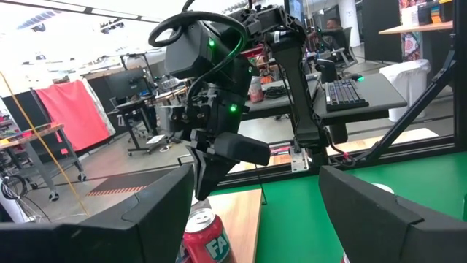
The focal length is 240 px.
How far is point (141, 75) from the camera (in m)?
4.158
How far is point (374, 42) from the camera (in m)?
4.336
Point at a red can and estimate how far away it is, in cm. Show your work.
Position in the image: (205, 236)
Endpoints: (185, 246), (225, 233)
Apparent size = √((225 − 185)² + (246 − 233)²) = 42 px
Physical size ≈ 6.1 cm
Distance from the camera = focal length × physical size ÷ apparent size = 240 × 6.1 ÷ 42 = 34.9 cm
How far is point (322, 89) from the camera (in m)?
1.271
